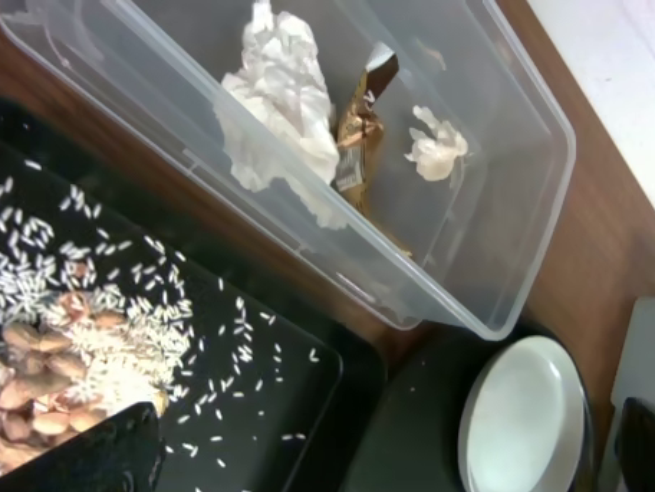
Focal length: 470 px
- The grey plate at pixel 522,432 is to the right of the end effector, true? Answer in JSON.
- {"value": true}
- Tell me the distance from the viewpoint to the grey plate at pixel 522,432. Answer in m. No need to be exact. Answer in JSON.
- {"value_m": 0.47}
